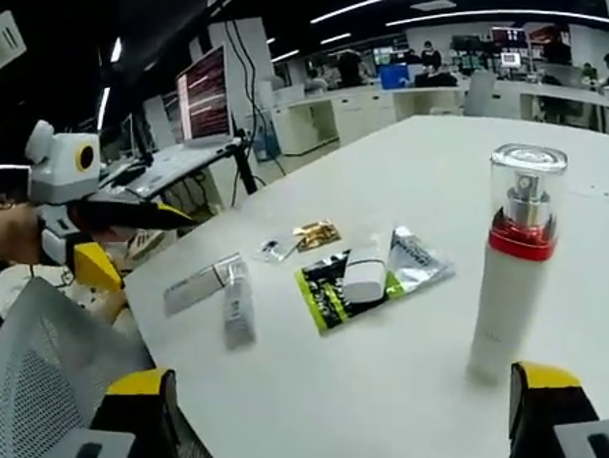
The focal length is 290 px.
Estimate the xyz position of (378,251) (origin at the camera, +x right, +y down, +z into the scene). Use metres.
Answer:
(0.079, 0.023, 0.304)

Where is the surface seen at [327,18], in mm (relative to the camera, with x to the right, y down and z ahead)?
(317, -4308, 4801)

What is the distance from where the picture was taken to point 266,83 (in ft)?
12.23

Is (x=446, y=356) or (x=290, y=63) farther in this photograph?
(x=290, y=63)

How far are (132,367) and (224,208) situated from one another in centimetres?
200.9

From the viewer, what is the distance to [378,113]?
105.12 inches

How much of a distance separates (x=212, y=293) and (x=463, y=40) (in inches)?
243.09

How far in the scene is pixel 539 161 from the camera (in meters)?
0.10

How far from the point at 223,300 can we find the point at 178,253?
0.23m

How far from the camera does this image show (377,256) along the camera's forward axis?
0.29 metres

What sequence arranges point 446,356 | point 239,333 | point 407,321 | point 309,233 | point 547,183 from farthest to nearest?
point 309,233 > point 239,333 > point 407,321 > point 446,356 > point 547,183

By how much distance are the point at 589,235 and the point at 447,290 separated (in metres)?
0.23

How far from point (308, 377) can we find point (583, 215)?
433 millimetres

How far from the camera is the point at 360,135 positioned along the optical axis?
116.93 inches

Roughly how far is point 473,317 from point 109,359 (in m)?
0.40

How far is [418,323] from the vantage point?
242 millimetres

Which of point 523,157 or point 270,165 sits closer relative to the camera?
point 523,157

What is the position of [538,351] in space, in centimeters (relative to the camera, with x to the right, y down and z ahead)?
(18.9, 10.0, 16.6)

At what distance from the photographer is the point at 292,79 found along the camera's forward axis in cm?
534.2

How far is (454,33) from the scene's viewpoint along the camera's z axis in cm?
430.5

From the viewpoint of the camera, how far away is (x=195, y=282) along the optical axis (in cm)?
37.1

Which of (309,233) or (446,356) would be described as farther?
(309,233)

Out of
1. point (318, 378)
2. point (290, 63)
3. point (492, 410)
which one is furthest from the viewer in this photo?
point (290, 63)
